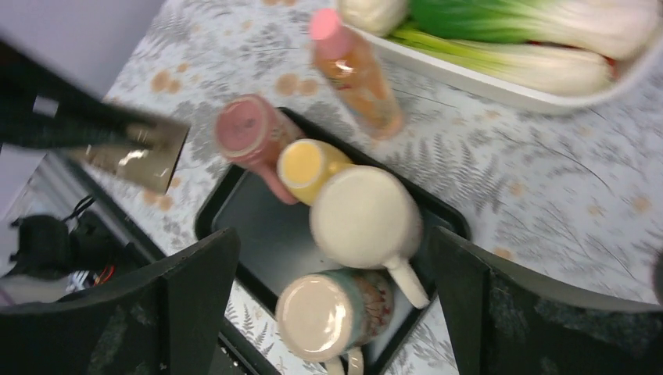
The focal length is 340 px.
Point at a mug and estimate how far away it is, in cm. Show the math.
Pixel: (254, 129)
Opposite edges: (248, 169), (288, 118)
Span in the image = √((288 − 248)² + (169 − 118)²) = 65 px
Real span ≈ 7.9 cm
Distance from the camera = focal length × real span ÷ span in the image = 340 × 7.9 ÷ 65 = 41.3 cm
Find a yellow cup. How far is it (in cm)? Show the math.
Pixel: (311, 160)
Opposite edges: (287, 187), (331, 145)
Span in the image = √((331 − 287)² + (187 − 145)²) = 61 px
Real span ≈ 6.9 cm
Distance from the camera = focal length × real span ÷ span in the image = 340 × 6.9 ÷ 61 = 38.5 cm
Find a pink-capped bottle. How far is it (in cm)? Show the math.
Pixel: (344, 58)
Opposite edges: (334, 89), (375, 58)
Span in the image = √((375 − 334)² + (89 − 58)²) = 51 px
Real span ≈ 4.7 cm
Distance from the camera = focal length × real span ÷ span in the image = 340 × 4.7 ÷ 51 = 31.3 cm
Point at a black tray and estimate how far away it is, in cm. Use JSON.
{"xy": [279, 255], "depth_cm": 47.4}
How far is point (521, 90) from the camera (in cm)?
33.4
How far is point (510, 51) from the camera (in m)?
0.387
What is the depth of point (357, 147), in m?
0.469
